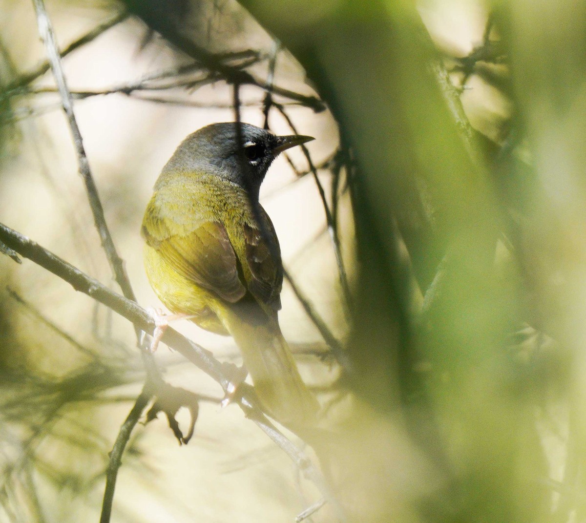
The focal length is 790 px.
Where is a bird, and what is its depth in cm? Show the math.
Pixel: (225, 256)
Edge pixels: (195, 131), (277, 420)
Span in pixels = sqrt((277 - 195)**2 + (420 - 131)**2) = 300 px
Real span ~ 11.5 cm
Depth = focal length * real span / span in pixels = 790 * 11.5 / 300 = 30.3 cm
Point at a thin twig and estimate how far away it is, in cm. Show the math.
Pixel: (327, 211)
Edge pixels: (281, 105), (349, 306)
Span in pixels = sqrt((349 - 281)**2 + (306 - 105)**2) = 212 px
Real span ~ 8.1 cm
Depth = focal length * real span / span in pixels = 790 * 8.1 / 212 = 30.2 cm
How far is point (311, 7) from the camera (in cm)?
28.7
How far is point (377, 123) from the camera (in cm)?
29.2
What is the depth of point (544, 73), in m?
0.261
